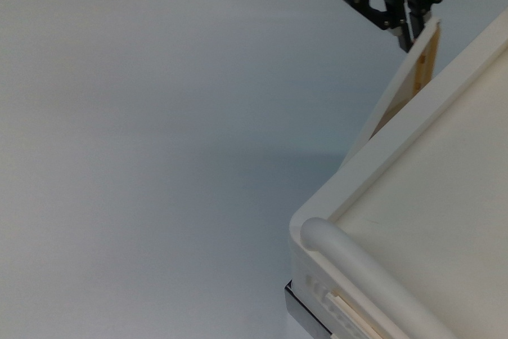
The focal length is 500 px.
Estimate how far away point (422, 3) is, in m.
0.544
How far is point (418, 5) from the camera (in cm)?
54.5
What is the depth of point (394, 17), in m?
0.544
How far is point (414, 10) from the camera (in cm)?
55.9
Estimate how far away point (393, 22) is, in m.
0.552
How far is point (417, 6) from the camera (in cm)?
54.5
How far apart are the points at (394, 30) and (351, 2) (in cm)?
7.6
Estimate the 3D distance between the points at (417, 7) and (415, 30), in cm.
3.7
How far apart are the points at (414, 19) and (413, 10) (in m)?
0.012
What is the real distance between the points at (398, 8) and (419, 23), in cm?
3.7
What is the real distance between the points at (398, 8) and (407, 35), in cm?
3.7
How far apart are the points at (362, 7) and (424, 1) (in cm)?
7.4
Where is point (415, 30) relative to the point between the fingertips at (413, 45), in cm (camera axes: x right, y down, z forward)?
0.0, -1.5, -0.9
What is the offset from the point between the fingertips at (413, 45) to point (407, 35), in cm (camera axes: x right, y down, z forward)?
-1.2, -0.6, -2.4
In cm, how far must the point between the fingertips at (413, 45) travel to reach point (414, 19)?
3.2
